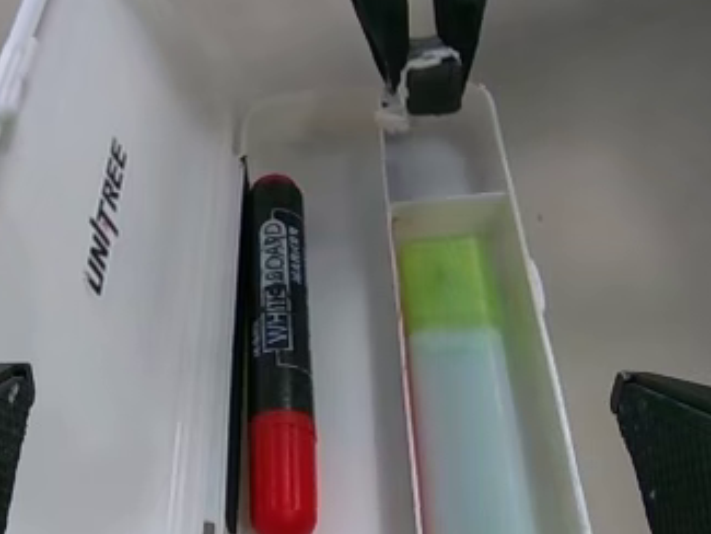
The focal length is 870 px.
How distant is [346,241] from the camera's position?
26.7cm

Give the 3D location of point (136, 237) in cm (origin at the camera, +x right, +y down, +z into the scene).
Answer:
(-5.6, -0.7, 21.9)

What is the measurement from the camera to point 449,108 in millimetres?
263

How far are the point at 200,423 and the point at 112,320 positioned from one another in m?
0.034

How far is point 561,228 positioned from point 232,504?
0.131 metres

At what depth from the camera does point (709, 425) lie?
86mm

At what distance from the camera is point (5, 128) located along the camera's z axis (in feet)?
0.576

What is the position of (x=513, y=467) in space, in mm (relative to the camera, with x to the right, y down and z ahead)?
(38, 49, 211)

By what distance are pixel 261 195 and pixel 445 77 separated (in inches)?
2.52

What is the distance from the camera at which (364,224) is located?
27.1 cm

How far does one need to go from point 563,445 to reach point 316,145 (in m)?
0.134

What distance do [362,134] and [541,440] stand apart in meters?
0.125

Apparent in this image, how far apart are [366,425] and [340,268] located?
0.054 metres

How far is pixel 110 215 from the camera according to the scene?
8.18 inches

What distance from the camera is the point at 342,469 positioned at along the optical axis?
0.713 feet

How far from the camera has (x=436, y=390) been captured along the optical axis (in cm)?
22.6

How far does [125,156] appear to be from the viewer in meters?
0.224

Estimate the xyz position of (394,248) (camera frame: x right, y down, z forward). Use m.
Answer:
(0.011, -0.005, 0.254)
